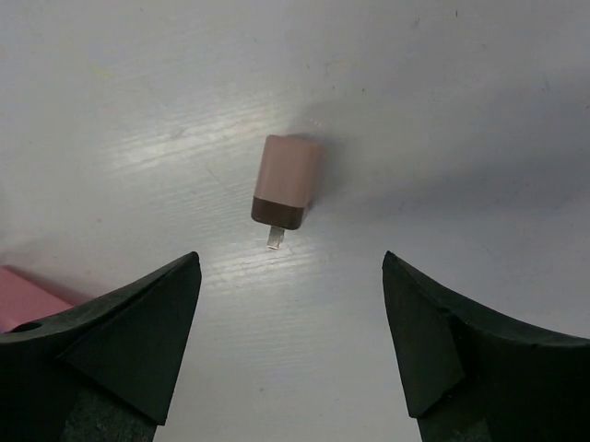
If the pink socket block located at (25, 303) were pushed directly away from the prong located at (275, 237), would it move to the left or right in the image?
Left.

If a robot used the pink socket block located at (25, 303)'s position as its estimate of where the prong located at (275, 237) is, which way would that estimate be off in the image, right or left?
Left.

